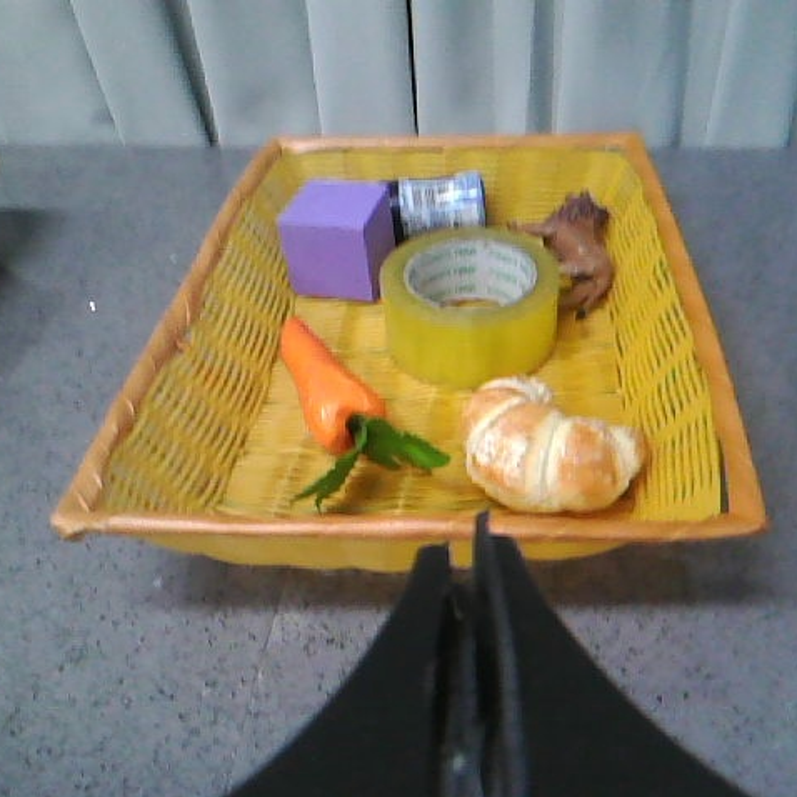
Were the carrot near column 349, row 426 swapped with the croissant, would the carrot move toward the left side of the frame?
No
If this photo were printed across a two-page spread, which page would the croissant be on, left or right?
Right
